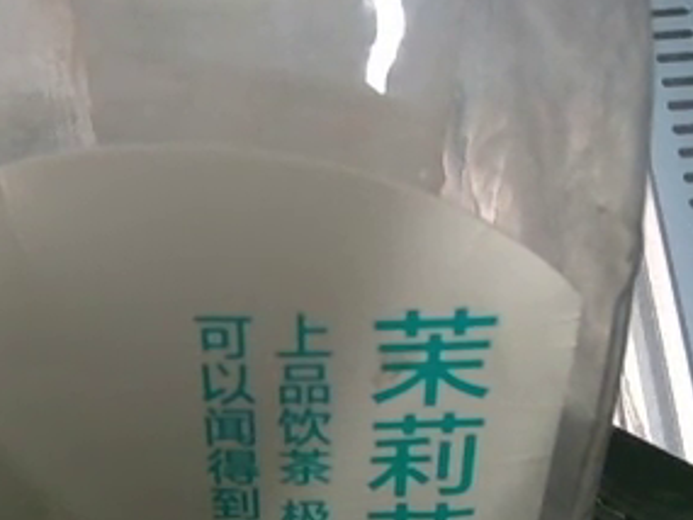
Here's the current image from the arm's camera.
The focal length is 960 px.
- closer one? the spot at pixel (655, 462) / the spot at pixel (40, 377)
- The spot at pixel (40, 377)
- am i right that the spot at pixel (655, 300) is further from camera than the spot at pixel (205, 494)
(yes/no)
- Yes
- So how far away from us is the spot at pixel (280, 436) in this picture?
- About 0.062m
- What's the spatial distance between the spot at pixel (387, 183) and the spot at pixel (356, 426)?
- About 0.017m
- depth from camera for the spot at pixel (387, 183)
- About 0.055m
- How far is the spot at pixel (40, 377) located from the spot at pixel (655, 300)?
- About 0.352m
